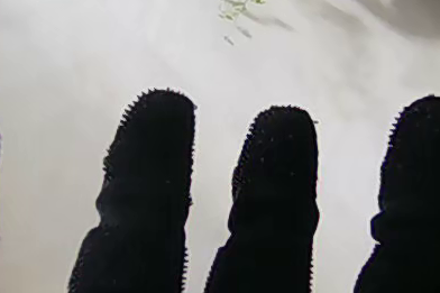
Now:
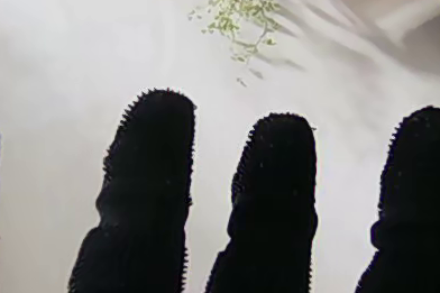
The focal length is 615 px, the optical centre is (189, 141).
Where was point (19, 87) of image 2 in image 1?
[2, 40]
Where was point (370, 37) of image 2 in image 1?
out of view
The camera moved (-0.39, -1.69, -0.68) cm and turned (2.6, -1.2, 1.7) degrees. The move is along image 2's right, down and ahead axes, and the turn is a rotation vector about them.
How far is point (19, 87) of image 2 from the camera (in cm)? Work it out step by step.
Match in image 1: (2, 40)
Lens distortion: small
Without the rotation = (2, 40) rotated by (-2.6, 1.2, -1.7) degrees = (15, 74)
Parallax in y = 74 − 87 = -13 px
Pixels from centre = 74 − 141 = -67 px
Depth = (focal length × move down − pixels from centre × move ahead) / parallax = (615 × (-1.69) − (-67) × (-0.68)) / (-13) = (-1039.35 − 45.56) / (-13) = -1084.91 / (-13) = 83.5 cm
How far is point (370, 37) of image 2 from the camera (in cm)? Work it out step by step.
Match in image 1: out of view, so can't triangulate
Depth ≈ 68.5 cm
